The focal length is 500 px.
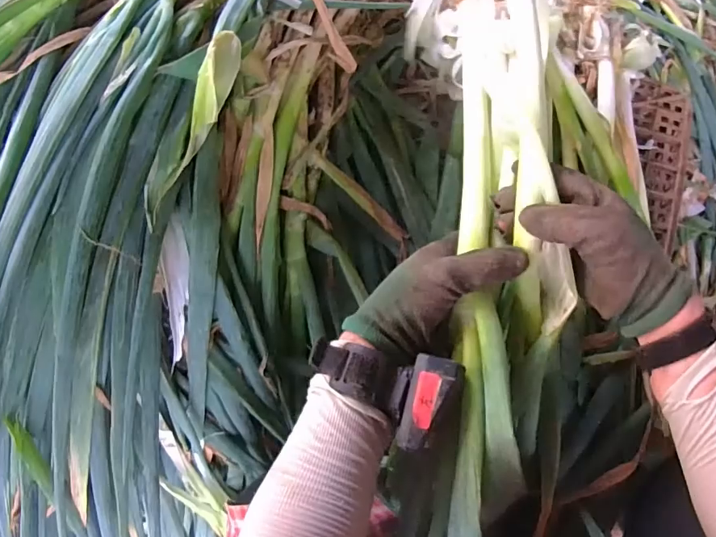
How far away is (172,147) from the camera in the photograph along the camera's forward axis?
42.3 cm

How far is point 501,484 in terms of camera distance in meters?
0.332

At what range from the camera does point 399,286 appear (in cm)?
35.6

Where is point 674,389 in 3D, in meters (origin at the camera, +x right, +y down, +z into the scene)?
(0.220, 0.081, 0.288)

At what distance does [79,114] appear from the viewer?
375 mm

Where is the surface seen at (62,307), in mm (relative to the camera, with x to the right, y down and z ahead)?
(-243, 23, 350)

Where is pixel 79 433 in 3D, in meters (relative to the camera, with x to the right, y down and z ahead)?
(-0.266, 0.140, 0.389)

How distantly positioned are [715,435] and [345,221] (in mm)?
448

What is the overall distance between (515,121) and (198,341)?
357 mm

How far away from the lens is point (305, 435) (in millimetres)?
322

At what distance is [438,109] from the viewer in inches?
26.14

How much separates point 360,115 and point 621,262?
41.5 cm

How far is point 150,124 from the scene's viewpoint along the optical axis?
425 mm

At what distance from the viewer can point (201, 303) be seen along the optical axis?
1.538 feet

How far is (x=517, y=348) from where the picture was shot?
1.265 feet
